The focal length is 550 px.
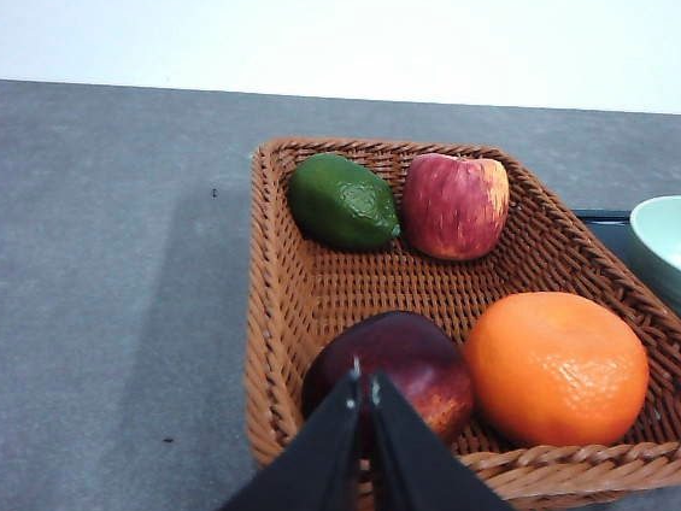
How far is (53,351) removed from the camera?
29.6 cm

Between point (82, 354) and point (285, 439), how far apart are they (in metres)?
0.164

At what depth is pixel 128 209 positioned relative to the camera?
42.8 centimetres

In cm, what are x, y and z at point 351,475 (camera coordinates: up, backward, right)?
(-3.9, -9.6, 0.2)

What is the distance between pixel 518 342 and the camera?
0.223 meters

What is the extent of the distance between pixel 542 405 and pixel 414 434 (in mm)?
137

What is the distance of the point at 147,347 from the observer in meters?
0.302

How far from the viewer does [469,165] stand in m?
0.341

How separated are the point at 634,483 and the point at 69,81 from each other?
703 millimetres

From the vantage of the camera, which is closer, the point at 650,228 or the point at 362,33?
the point at 650,228

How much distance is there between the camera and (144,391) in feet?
0.907

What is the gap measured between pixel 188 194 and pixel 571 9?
547 mm

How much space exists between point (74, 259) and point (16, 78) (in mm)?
415

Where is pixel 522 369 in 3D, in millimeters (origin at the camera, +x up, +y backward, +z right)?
(-46, -217, 73)

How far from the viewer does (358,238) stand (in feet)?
1.163

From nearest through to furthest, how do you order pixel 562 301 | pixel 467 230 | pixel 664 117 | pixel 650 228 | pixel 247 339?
1. pixel 247 339
2. pixel 562 301
3. pixel 467 230
4. pixel 650 228
5. pixel 664 117

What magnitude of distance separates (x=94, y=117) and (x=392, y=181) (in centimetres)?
35.1

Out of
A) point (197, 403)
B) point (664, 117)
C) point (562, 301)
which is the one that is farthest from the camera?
point (664, 117)

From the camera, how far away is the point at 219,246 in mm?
393

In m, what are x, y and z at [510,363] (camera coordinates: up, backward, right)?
(-0.044, -0.220, 0.069)

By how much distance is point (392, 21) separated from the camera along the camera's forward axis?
2.204 ft

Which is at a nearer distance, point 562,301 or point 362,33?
point 562,301

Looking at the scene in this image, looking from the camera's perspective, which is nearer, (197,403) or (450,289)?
(197,403)
